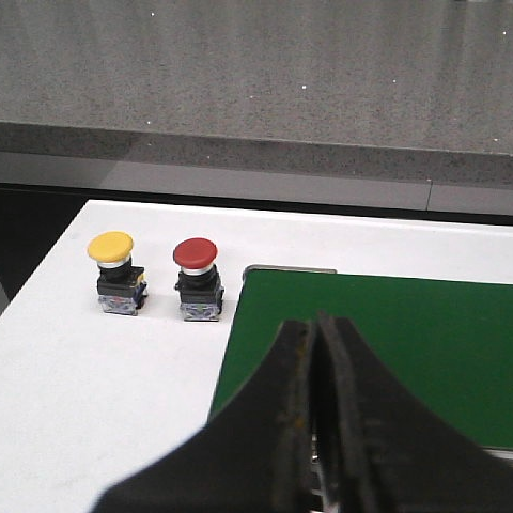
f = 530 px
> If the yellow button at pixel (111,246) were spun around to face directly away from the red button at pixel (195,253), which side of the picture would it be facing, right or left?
left
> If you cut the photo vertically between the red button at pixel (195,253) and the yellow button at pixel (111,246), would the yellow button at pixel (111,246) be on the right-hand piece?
no
